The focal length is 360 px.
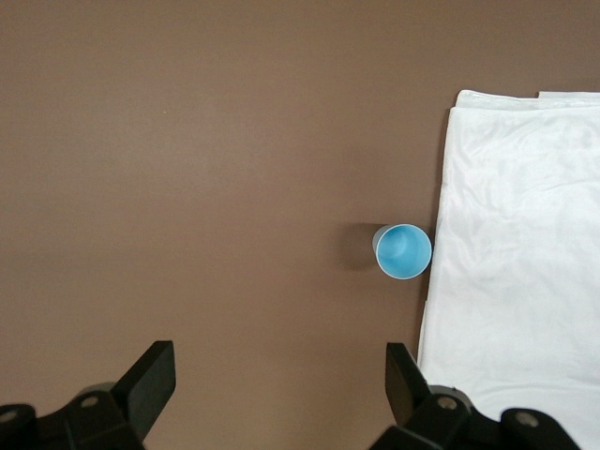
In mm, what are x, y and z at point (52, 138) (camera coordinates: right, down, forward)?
(-396, -144, 570)

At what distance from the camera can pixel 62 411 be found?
0.343 ft

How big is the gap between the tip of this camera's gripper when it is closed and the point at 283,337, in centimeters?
45.6

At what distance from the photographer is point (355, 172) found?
57.0cm

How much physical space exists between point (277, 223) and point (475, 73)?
382mm

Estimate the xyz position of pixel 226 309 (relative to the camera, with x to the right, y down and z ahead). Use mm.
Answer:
(-127, 134, 600)

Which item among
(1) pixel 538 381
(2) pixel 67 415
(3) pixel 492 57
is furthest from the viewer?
(1) pixel 538 381

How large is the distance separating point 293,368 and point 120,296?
313 mm

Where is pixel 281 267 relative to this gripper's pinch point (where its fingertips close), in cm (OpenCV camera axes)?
(-2.4, 0.0, 42.6)

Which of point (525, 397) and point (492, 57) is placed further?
point (525, 397)

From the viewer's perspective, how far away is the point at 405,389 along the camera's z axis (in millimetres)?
119

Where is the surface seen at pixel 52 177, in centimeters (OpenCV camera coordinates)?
(-40.1, -8.2, 57.8)

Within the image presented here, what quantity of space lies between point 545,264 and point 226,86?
0.575 metres

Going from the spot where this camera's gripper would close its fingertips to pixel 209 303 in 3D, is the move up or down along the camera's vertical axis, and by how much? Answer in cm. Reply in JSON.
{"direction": "down", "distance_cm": 6.0}

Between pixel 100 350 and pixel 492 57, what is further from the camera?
pixel 100 350

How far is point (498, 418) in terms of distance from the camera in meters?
0.565

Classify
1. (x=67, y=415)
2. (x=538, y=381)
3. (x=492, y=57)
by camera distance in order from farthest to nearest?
1. (x=538, y=381)
2. (x=492, y=57)
3. (x=67, y=415)

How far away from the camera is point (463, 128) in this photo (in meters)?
0.553

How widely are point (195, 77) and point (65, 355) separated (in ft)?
1.684

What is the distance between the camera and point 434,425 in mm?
96

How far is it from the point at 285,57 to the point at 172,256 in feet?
1.179

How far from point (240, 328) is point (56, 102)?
1.514ft

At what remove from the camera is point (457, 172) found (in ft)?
1.833

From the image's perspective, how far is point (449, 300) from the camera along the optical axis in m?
0.580

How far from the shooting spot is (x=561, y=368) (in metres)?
0.584

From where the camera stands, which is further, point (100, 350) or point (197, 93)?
point (100, 350)

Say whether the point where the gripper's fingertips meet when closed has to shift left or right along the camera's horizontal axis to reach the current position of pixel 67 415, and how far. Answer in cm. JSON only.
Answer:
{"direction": "left", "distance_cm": 5.6}
